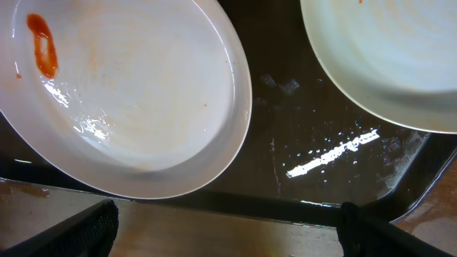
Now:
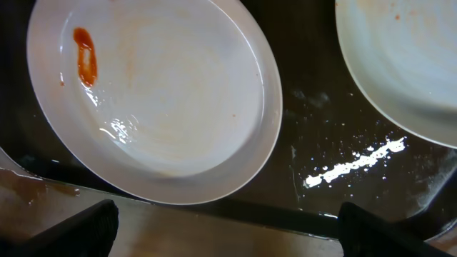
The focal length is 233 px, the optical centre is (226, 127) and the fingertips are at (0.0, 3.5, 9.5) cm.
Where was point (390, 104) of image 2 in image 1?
[356, 88]
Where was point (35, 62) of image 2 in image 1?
out of view
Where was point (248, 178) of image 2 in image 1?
[223, 168]
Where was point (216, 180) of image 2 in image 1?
[190, 172]
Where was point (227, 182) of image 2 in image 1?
[202, 173]
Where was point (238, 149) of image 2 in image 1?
[212, 139]
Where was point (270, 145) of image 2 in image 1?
[243, 134]
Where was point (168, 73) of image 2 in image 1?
[134, 62]
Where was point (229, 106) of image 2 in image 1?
[200, 96]
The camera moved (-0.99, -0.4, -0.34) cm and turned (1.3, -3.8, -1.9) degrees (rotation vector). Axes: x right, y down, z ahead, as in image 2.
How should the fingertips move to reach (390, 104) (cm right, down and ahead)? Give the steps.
In image 1: (356, 88)
Lens distortion: small, but the shift is too small to rely on once the turn is undone
Depth by eye ≈ 14.9 cm
Right of the camera = (x - centre x) * depth / focal length = (390 - 226) * 14.9 / 233 = 10.5 cm
Down from the camera = (y - centre y) * depth / focal length = (104 - 127) * 14.9 / 233 = -1.5 cm
From the fingertips = (right, down, depth) - fingertips = (10.5, -1.5, 14.9) - (0.0, 3.5, 9.5) = (10.5, -5.0, 5.4) cm
Between the fingers? no
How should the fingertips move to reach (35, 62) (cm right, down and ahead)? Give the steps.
In image 1: out of view, so can't triangulate
Depth by eye ≈ 18.0 cm
Right of the camera ≈ -15.0 cm
Down from the camera ≈ -5.1 cm
From the fingertips = (right, down, depth) - fingertips = (-15.0, -5.1, 18.0) - (0.0, 3.5, 9.5) = (-15.0, -8.6, 8.5) cm
Between the fingers? no
